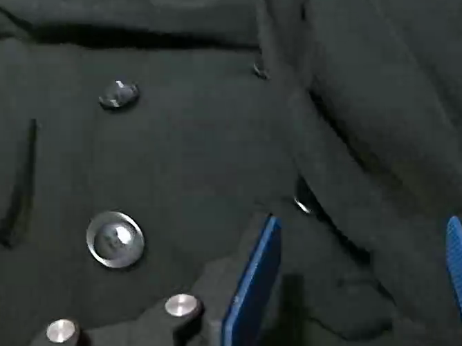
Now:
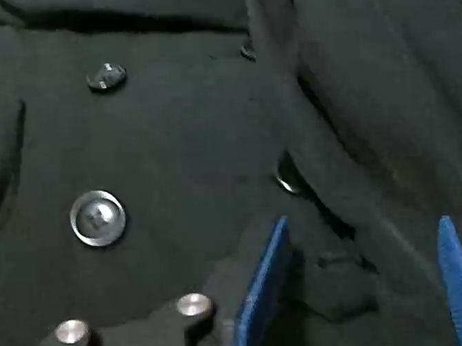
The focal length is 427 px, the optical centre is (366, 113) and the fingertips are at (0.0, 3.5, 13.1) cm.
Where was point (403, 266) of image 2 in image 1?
[413, 277]
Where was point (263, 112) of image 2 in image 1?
[277, 133]
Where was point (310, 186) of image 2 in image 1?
[326, 210]
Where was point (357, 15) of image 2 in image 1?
[371, 38]
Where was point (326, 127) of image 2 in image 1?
[342, 150]
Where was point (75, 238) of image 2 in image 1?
[92, 258]
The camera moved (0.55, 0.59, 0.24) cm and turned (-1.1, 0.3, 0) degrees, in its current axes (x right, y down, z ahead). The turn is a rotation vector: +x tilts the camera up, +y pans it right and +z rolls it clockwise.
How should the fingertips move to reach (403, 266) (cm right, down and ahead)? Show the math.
Same point in image 1: (413, 277)
Lens distortion: too large to triangulate
Depth ≈ 13.0 cm
Right of the camera ≈ 1.2 cm
Down from the camera ≈ 4.9 cm
From the fingertips = (right, down, depth) - fingertips = (1.2, 4.9, 13.0) - (0.0, 3.5, 13.1) = (1.2, 1.4, -0.1) cm
Between the fingers? maybe
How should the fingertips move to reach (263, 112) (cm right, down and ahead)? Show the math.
Same point in image 1: (277, 133)
Lens distortion: small
Without the rotation = (277, 133) rotated by (1.1, -0.3, 0) degrees = (275, 125)
Parallax in y = 125 - 112 = 13 px
Pixels from centre = 125 - 113 = 12 px
Depth = (focal length * move down - pixels from centre * move ahead) / parallax = (427 * 0.59 - 12 * 0.24) / 13 = (251.93 - 2.88) / 13 = 249.05 / 13 = 19.2 cm
Right of the camera = (x - centre x) * depth / focal length = (263 - 366) * 19.2 / 427 = -4.6 cm
Down from the camera = (y - centre y) * depth / focal length = (112 - 113) * 19.2 / 427 = 0.0 cm
From the fingertips = (right, down, depth) - fingertips = (-4.6, 0.0, 19.2) - (0.0, 3.5, 13.1) = (-4.6, -3.5, 6.1) cm
Between the fingers? no
